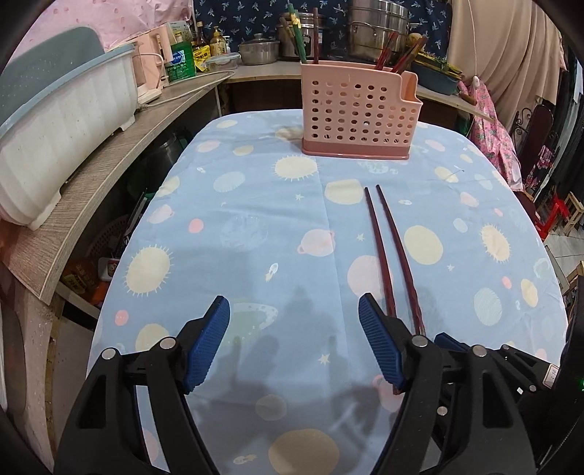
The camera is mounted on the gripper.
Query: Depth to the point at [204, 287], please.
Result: 8 in
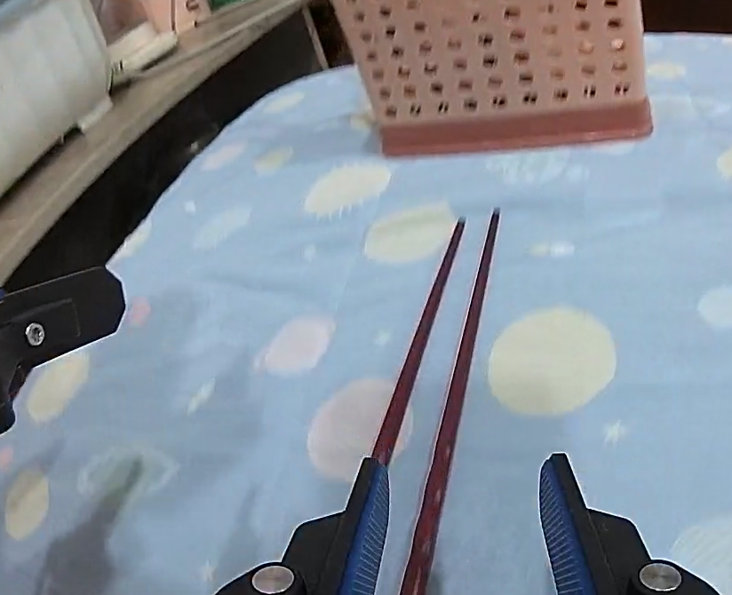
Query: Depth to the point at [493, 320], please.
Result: 9 in
